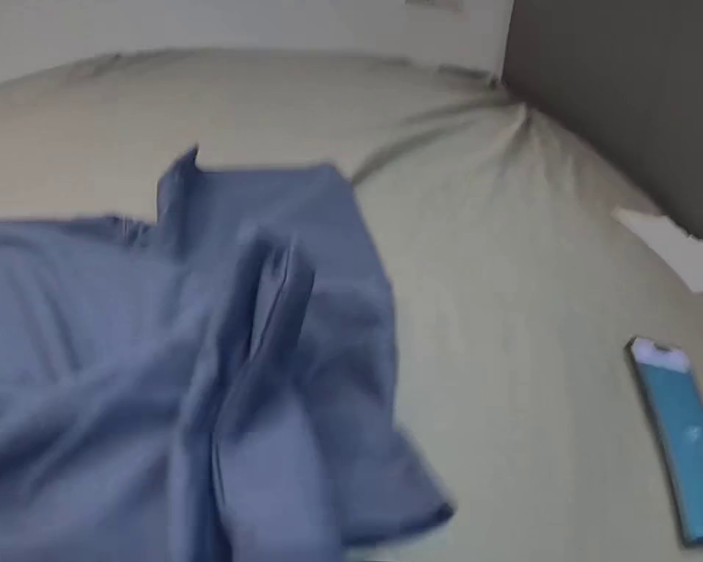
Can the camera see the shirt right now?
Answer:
Yes
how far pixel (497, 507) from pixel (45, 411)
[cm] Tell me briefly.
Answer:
25.7 cm
